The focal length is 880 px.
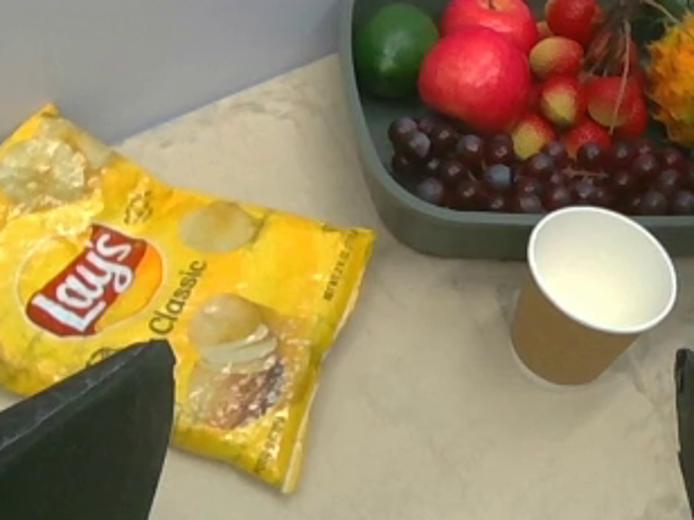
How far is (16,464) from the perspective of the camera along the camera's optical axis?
103mm

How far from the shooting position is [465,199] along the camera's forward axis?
559mm

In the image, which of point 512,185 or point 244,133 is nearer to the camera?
point 512,185

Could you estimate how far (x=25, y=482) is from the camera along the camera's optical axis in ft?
0.343

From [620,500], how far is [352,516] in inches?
6.18

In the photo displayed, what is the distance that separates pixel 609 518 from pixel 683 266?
0.696 ft

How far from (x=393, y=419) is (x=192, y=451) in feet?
0.371

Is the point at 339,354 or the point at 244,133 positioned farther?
the point at 244,133

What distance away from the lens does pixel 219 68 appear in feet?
2.091

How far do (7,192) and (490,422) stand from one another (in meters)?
0.312

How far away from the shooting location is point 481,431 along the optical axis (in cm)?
51.8

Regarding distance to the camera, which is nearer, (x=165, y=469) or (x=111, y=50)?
(x=165, y=469)

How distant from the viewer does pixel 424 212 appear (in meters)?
0.533

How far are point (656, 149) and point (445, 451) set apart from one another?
0.929 feet

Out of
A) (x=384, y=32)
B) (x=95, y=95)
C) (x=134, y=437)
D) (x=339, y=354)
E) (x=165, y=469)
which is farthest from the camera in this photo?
(x=384, y=32)

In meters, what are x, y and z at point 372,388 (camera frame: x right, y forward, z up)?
(0.017, 0.527, -0.076)

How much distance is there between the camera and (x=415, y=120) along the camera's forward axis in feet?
2.059

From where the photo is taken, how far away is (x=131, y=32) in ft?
1.859

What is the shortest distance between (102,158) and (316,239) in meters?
0.143

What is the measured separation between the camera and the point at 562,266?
1.621ft

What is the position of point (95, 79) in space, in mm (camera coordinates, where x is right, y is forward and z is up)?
(-156, 575, 114)

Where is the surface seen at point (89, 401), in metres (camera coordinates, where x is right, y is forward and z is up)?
(-0.034, 0.122, -0.019)

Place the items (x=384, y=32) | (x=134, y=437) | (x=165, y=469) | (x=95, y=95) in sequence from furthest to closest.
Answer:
(x=384, y=32) → (x=95, y=95) → (x=165, y=469) → (x=134, y=437)
